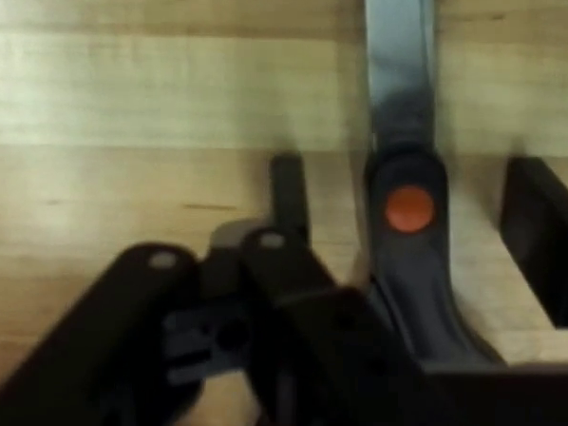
Input: I'd like to know the width of the orange pivot cap. Roughly is fine.
Output: 1 cm
